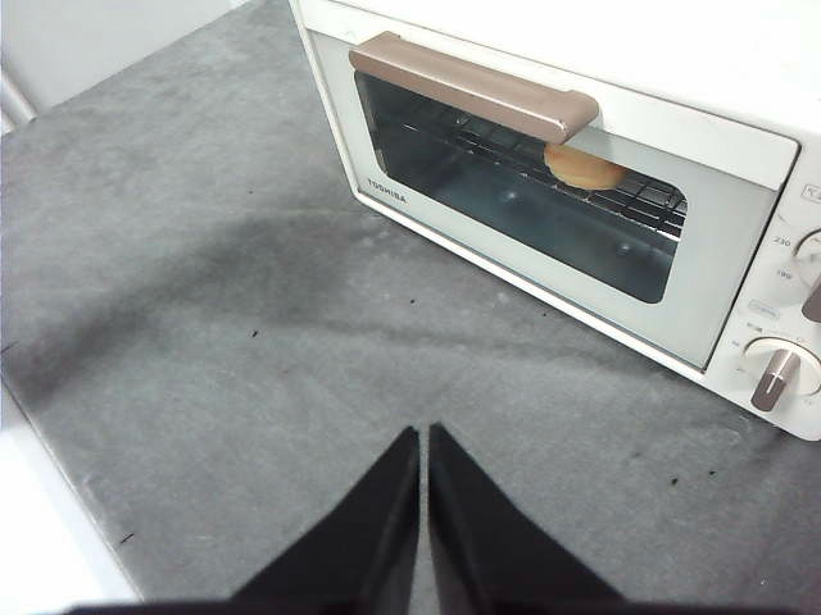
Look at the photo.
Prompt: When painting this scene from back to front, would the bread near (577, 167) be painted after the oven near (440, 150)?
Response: Yes.

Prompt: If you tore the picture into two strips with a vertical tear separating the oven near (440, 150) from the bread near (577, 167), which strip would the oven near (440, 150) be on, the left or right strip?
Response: Left.

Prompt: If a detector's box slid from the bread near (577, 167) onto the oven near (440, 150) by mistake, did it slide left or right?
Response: Left.

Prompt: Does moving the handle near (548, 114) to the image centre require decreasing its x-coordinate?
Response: Yes.

